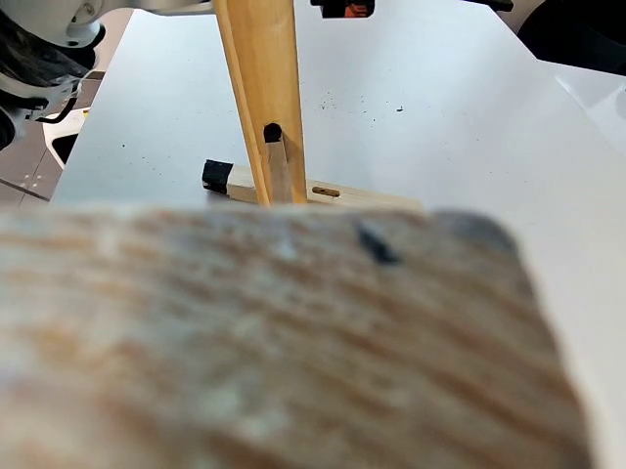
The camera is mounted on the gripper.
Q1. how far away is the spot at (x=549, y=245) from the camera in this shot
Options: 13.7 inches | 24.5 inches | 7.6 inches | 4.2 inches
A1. 13.7 inches

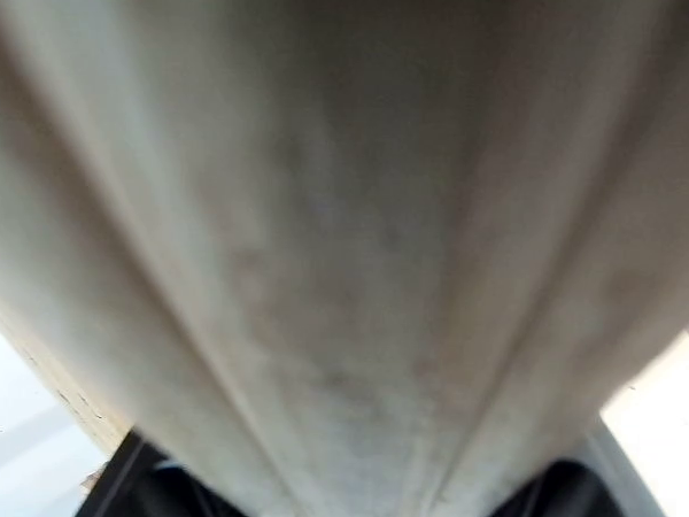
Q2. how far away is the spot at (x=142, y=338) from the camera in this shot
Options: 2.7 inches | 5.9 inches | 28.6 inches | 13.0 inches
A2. 2.7 inches

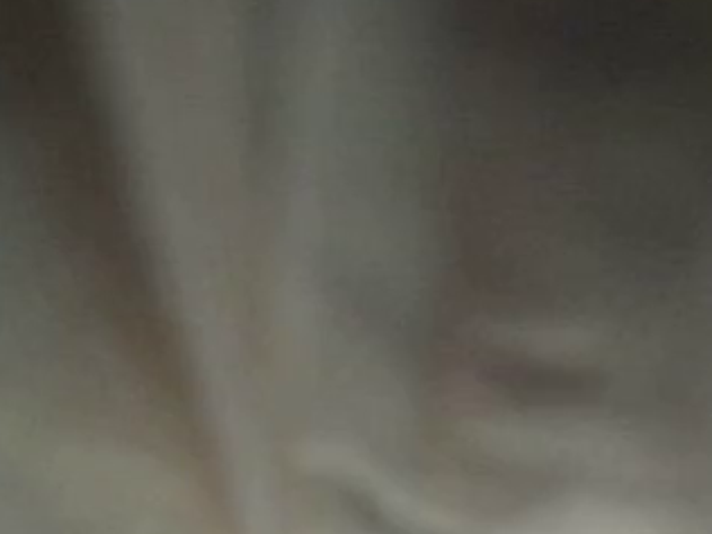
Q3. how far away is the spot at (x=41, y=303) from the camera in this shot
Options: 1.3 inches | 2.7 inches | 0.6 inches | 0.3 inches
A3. 2.7 inches

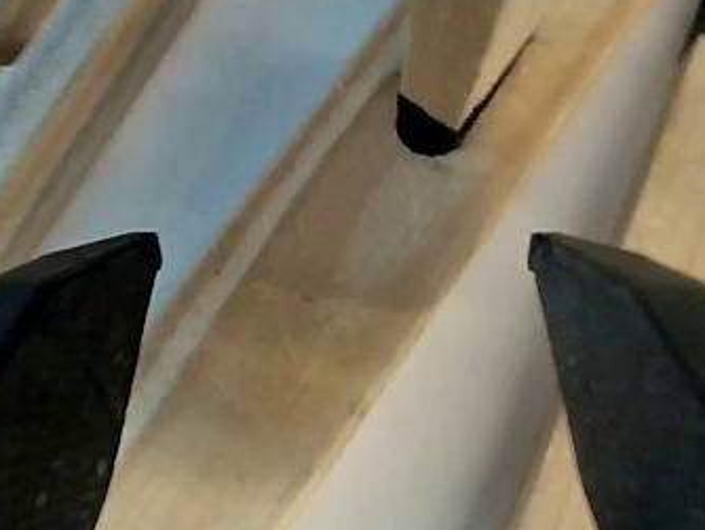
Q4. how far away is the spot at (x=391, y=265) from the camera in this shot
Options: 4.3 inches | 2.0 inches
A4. 4.3 inches

